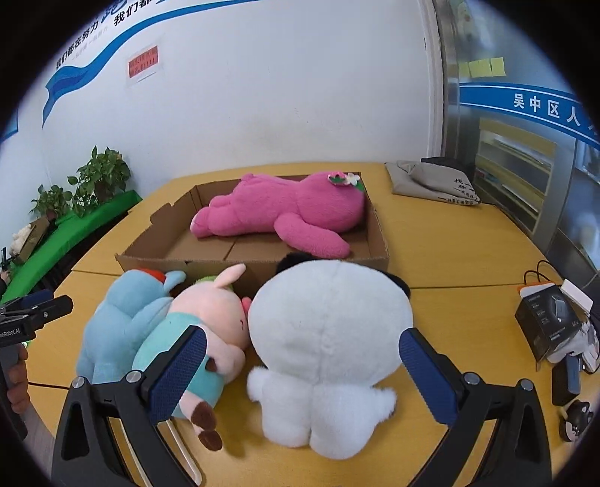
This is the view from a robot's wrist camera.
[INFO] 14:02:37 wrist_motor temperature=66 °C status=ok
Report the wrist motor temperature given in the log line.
The wrist motor temperature is 66 °C.
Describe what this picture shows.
Several plush toys sit on a light wooden table between two black gripper jaws, with a pink plush lying in an open cardboard box behind them.
Depth of the grey cloth bag at (435, 184) from the viewer (centimeters)? Just the number.
60.8
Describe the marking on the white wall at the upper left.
The wall has a wavy blue stripe with Chinese writing above it.
How far away does pixel (270, 403) sit from the point where this was shot (centimeters)? Just the number.
17.3
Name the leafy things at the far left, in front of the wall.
They are green potted plants.
